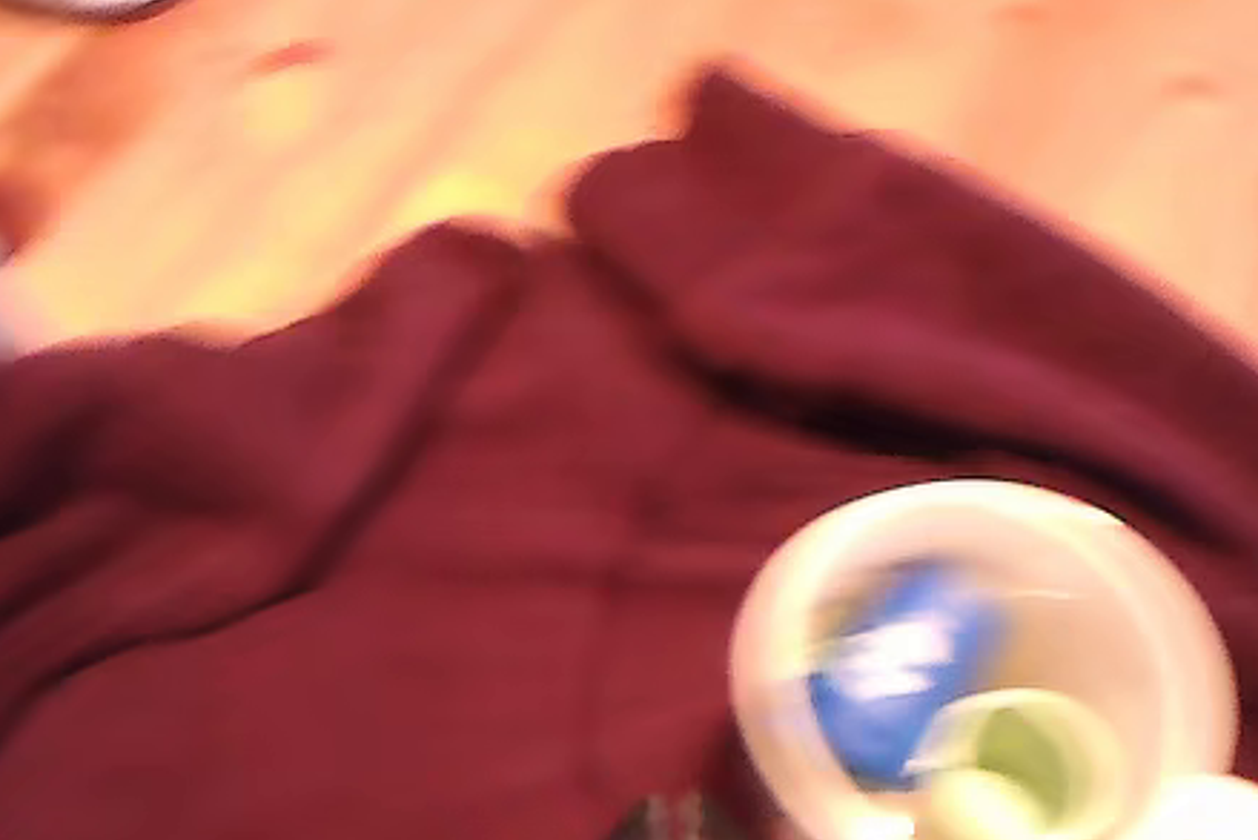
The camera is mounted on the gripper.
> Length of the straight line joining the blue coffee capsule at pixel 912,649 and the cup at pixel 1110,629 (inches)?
1.5 inches.
